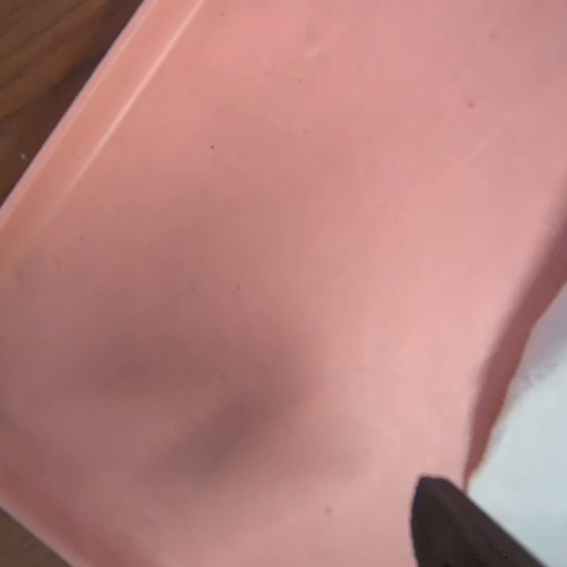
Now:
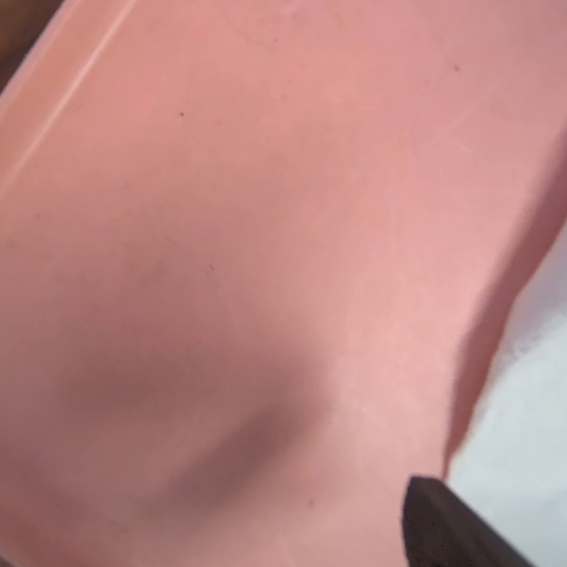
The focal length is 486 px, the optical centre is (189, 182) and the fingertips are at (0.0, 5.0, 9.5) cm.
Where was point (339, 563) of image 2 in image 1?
[354, 566]
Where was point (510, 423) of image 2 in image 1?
[527, 446]
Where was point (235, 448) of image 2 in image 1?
[262, 450]
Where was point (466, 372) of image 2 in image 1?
[484, 396]
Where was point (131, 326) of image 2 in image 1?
[167, 334]
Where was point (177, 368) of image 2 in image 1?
[203, 380]
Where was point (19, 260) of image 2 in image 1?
[64, 277]
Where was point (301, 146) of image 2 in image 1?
[322, 177]
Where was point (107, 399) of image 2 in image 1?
[141, 403]
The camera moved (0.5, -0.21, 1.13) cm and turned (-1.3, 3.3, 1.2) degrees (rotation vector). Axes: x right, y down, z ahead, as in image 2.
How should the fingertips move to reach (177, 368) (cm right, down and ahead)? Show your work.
In image 1: (203, 380)
Lens distortion: small
With the camera's turn undone = (203, 380) rotated by (1.3, -3.3, -1.2) degrees = (179, 367)
Parallax in x = 179 - 177 = 2 px, too small to triangulate
Depth by eye ≈ 12.3 cm
Right of the camera ≈ -0.3 cm
Down from the camera ≈ 4.4 cm
From the fingertips = (right, down, depth) - fingertips = (-0.3, 4.4, 12.3) - (0.0, 5.0, 9.5) = (-0.3, -0.6, 2.8) cm
Between the fingers? no
